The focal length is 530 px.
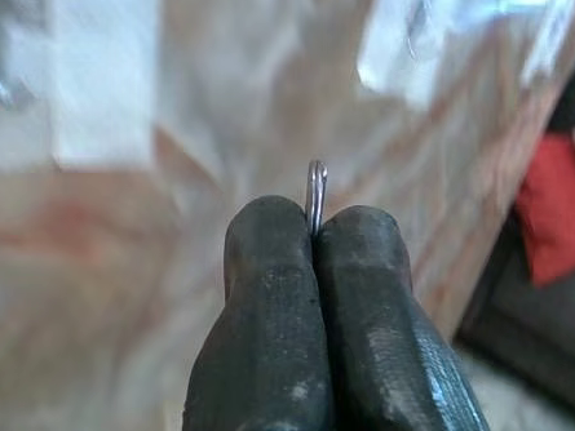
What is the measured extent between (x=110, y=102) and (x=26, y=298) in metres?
0.068

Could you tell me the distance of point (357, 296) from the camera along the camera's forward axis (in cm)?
6.8

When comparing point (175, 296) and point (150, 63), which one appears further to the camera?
point (175, 296)

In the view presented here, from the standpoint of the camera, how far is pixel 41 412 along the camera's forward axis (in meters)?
0.192

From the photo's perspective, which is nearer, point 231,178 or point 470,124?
point 231,178

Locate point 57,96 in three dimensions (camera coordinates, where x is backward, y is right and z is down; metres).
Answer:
(-0.138, -0.062, -0.032)

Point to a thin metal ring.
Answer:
[317, 192]

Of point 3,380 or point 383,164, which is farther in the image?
point 383,164

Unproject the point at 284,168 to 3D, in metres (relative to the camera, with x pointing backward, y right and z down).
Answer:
(-0.244, -0.001, -0.022)

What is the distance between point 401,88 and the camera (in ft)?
0.964

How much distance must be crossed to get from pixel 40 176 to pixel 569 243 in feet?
2.982

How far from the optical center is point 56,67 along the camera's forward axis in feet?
0.438

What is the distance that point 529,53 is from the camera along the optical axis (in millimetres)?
448

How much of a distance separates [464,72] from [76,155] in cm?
28.4

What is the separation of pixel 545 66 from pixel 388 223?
1.606 ft

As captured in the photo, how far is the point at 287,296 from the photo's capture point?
66mm

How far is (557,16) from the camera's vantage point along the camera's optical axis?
45.4 cm

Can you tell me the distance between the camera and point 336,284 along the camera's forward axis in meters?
0.073
